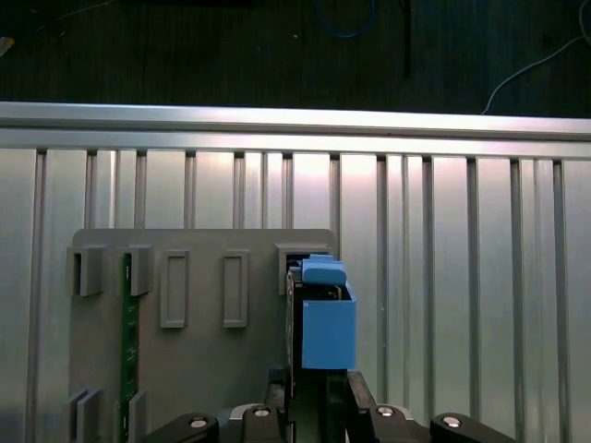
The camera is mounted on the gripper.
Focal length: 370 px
Q1. Could you figure out which of the spot at pixel <312, 19> and the spot at pixel <150, 296> is farther away?
A1. the spot at pixel <312, 19>

Q2. Could you figure out which of the spot at pixel <447, 95> and the spot at pixel <572, 342> is farther away?
A2. the spot at pixel <447, 95>

Q3. Where along the depth axis is the spot at pixel <524, 19>, counting from the camera (cm)?
A3. 121.8 centimeters

Q4. What's the camera depth reading for the spot at pixel <224, 80> (cm)?
A4. 112.4 centimeters

Q5. The spot at pixel <447, 95> from the spot at pixel <312, 19>, distance (cm)?
A5. 49.9 centimeters

